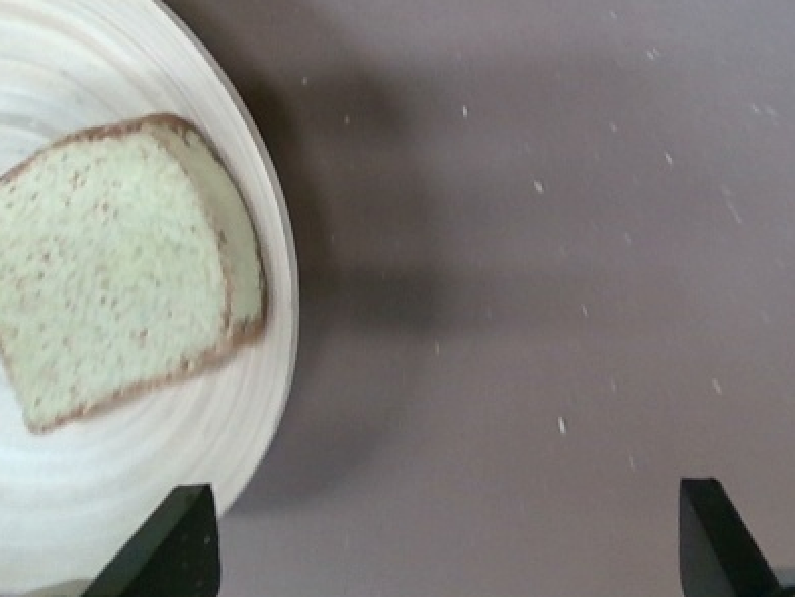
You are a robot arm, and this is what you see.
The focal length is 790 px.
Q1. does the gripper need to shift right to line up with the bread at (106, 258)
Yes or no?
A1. No.

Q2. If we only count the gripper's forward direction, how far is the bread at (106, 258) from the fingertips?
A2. 158 millimetres.

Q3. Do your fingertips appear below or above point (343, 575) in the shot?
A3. Above.

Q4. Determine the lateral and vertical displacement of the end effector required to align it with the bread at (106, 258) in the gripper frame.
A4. Left by 148 millimetres, up by 22 millimetres.

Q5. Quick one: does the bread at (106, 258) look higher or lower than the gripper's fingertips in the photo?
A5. Higher.

